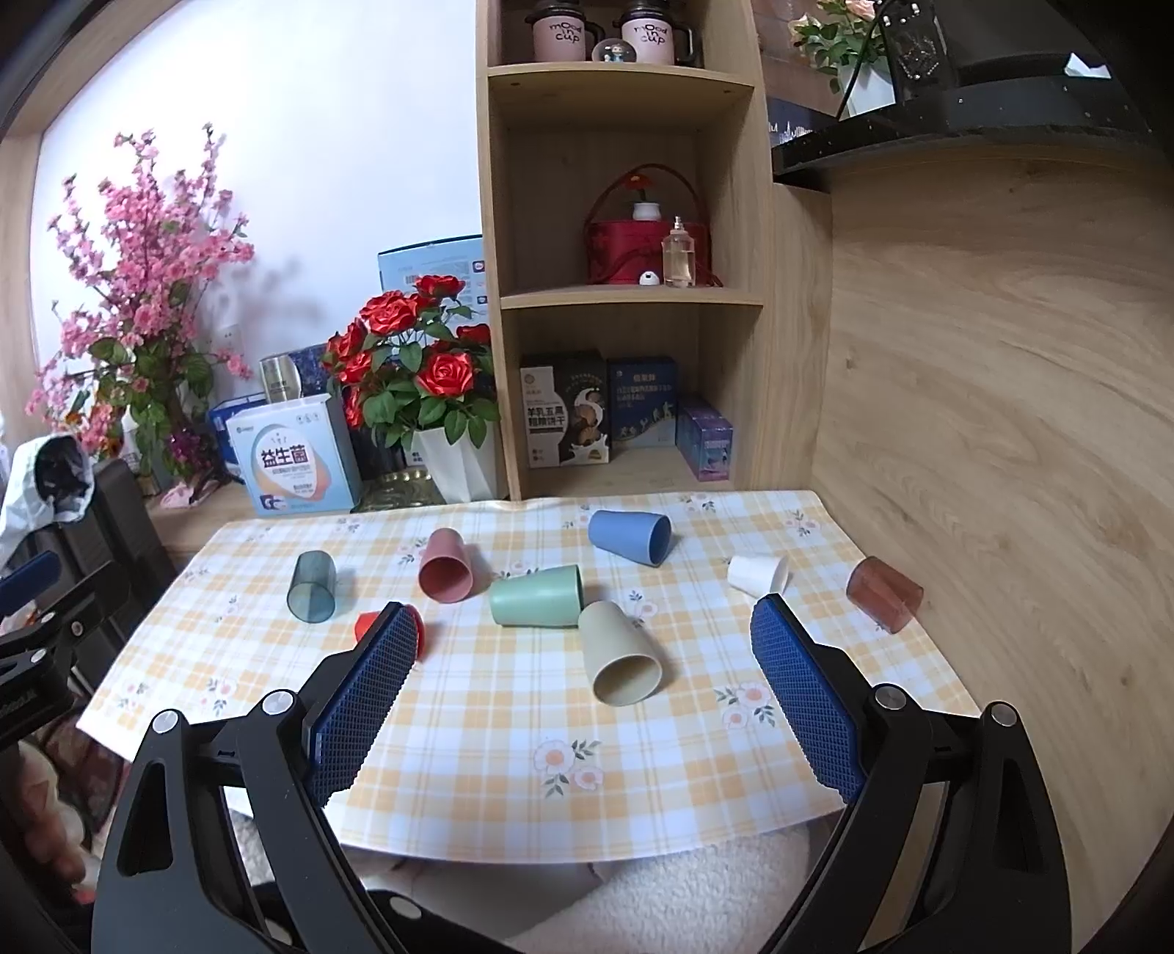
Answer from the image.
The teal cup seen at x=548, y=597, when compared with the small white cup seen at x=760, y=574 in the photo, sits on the left.
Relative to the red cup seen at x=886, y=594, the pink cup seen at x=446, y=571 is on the left in the image.
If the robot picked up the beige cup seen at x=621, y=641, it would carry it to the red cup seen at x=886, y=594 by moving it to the right in the frame.
